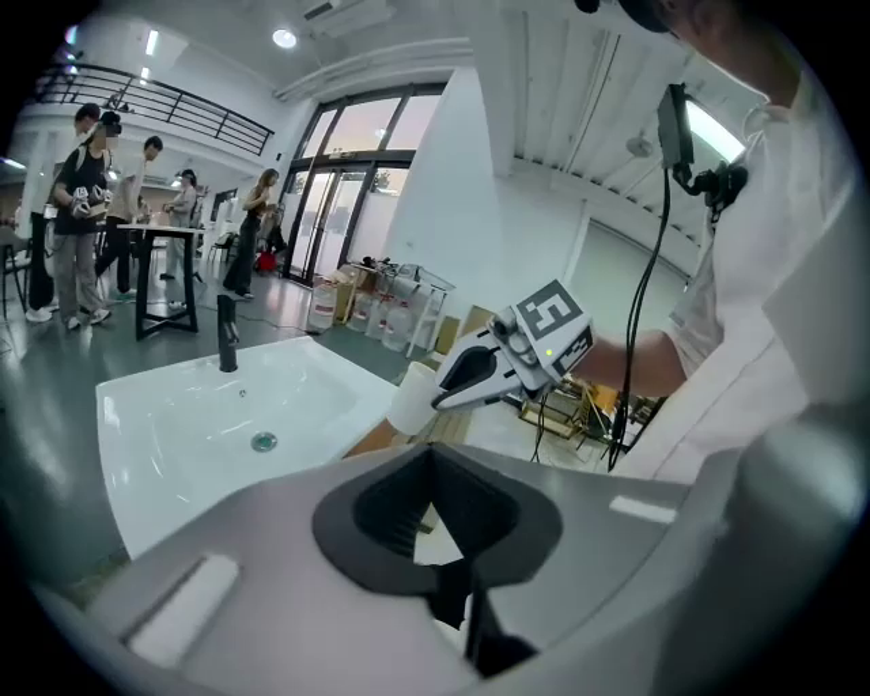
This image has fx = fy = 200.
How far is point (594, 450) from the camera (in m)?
1.913
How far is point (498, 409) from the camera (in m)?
2.205
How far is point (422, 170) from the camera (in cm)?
223.6
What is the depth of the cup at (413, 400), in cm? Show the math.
Physical size ≈ 5.3 cm
Edge pixels: (398, 392), (436, 412)
Size in the image = √((436 − 398)² + (412 − 392)²) = 43 px
Depth = focal length × physical size / size in the image = 200 × 5.3 / 43 = 24.7 cm
